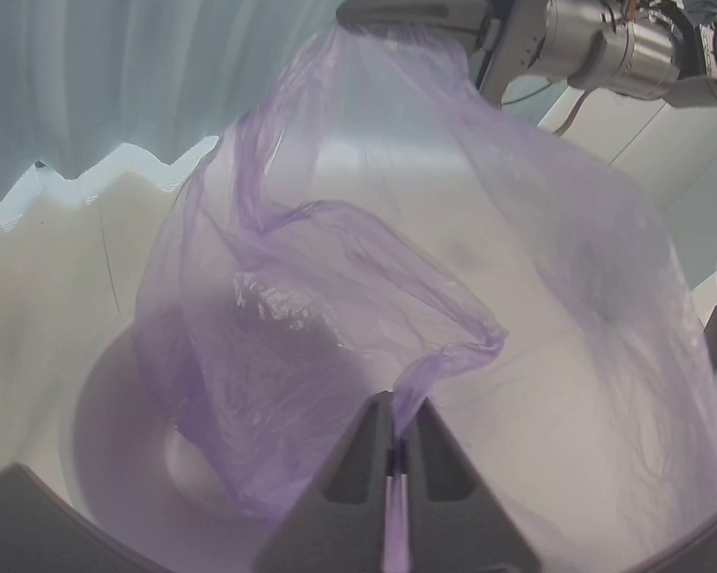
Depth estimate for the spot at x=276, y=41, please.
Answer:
Depth: 0.420 m.
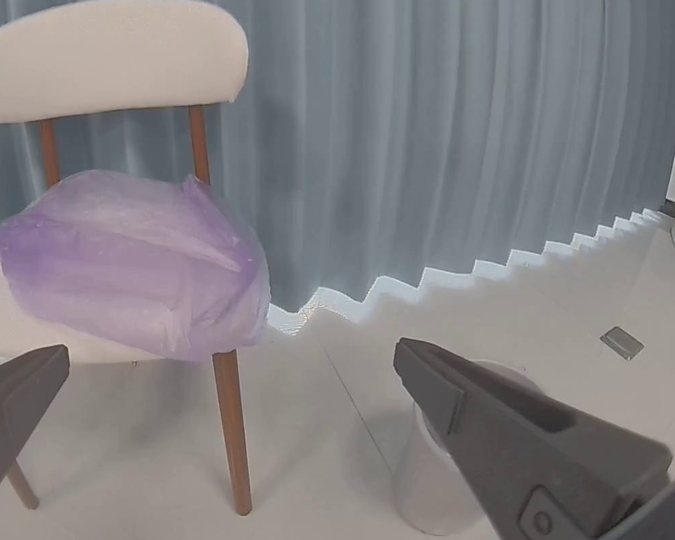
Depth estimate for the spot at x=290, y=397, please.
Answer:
Depth: 0.835 m.
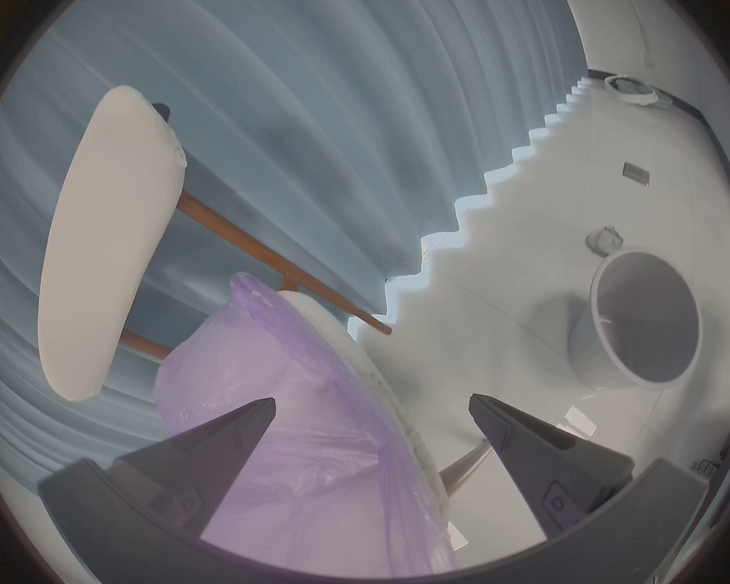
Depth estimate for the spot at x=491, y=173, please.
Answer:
Depth: 0.741 m.
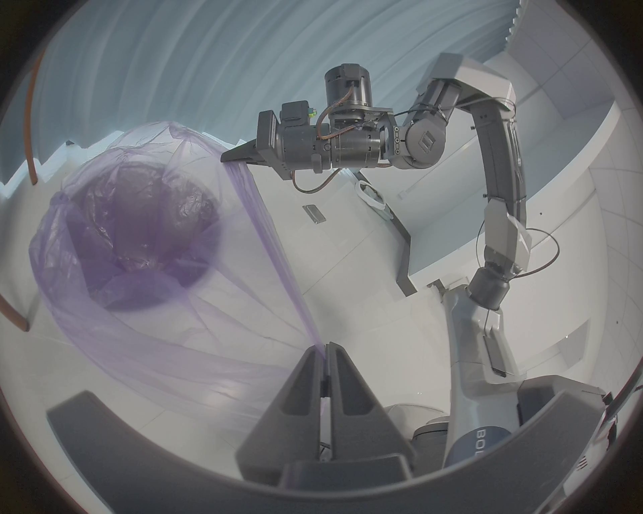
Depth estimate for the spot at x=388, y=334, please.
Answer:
Depth: 0.752 m.
